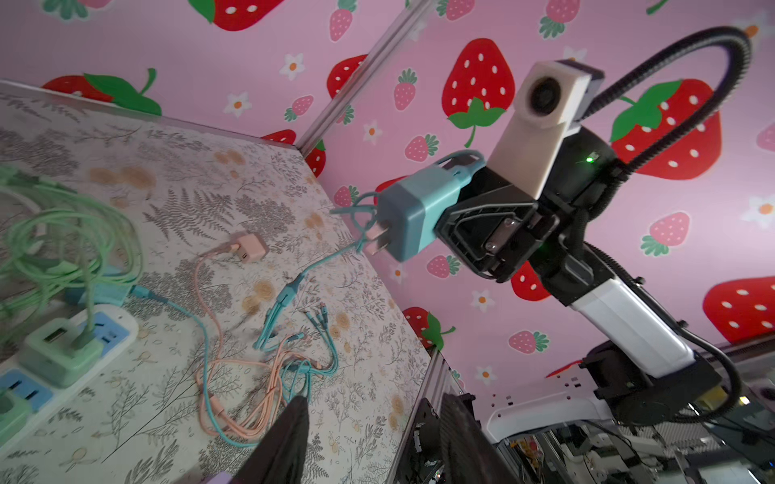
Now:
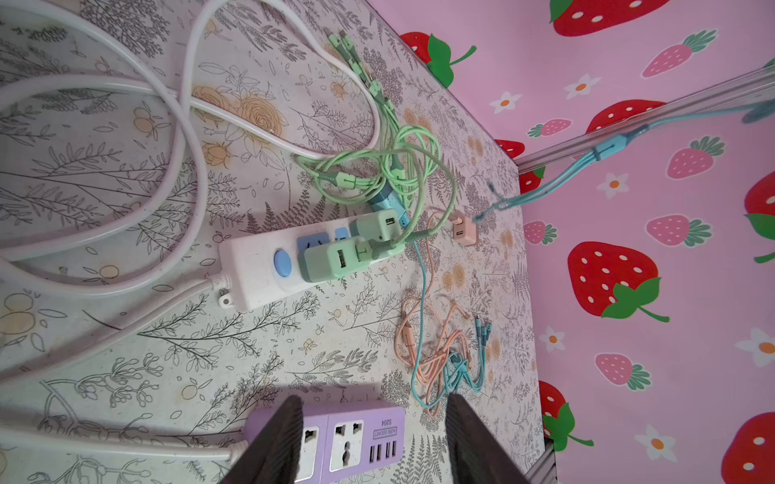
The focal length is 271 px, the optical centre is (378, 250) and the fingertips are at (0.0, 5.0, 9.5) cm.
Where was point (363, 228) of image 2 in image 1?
[28, 360]
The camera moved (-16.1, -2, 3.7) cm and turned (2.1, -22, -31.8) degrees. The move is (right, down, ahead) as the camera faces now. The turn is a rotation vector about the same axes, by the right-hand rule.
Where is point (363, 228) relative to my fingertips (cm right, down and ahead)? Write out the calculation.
In image 1: (28, 360)
Lens distortion: small
With the camera's turn undone = (28, 360) rotated by (-2.1, 22, 31.8) degrees = (212, 217)
Disparity in x = 212 - 363 = -151 px
Pixels from centre = 212 - 378 = -166 px
Depth = (focal length * move right - pixels from centre * move ahead) / disparity = (271 * (-16.1) - (-166) * 3.7) / (-151) = (-4363.1 - (-614.2)) / (-151) = -3748.9 / (-151) = 24.8 cm
Right of the camera = (x - centre x) * depth / focal length = (363 - 378) * 24.8 / 271 = -1.4 cm
Down from the camera = (y - centre y) * depth / focal length = (228 - 250) * 24.8 / 271 = -2.0 cm
From the fingertips = (right, down, depth) - fingertips = (-1.4, -2.0, 24.8) - (0.0, 5.0, 9.5) = (-1.4, -7.0, 15.3) cm
Would the fingertips close on that exact spot? no
